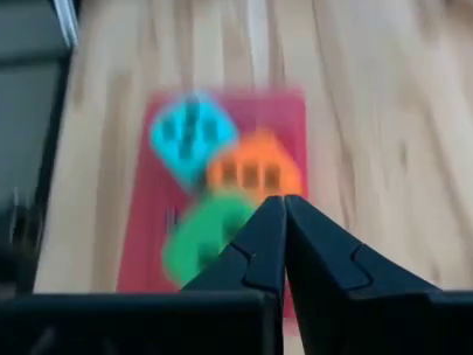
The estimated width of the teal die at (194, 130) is 9 cm.
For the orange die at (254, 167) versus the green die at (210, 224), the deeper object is the orange die.
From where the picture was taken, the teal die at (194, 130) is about 41 cm away.
